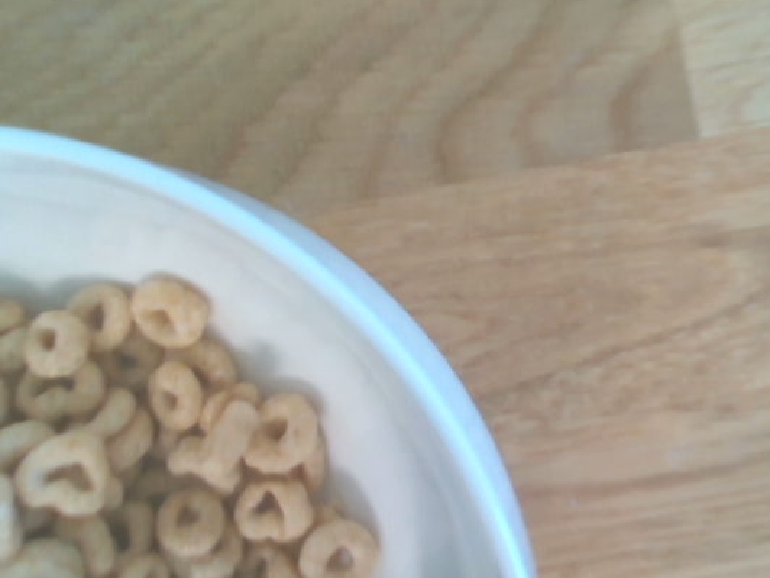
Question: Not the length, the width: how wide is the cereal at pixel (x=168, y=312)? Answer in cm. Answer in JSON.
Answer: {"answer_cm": 1.3}

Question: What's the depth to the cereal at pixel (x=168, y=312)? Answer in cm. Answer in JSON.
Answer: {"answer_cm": 15.3}

